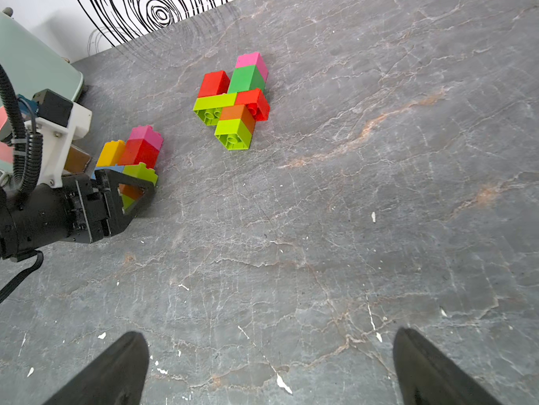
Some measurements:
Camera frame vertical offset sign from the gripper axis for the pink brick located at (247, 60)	up
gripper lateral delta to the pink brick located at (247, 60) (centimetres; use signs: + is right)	-3.2
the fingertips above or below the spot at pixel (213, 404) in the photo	above
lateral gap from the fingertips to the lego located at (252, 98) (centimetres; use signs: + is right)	-2.3
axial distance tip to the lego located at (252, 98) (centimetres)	26.1
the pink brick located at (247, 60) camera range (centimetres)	34.2
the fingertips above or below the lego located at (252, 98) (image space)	below
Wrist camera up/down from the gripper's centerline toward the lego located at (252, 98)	up
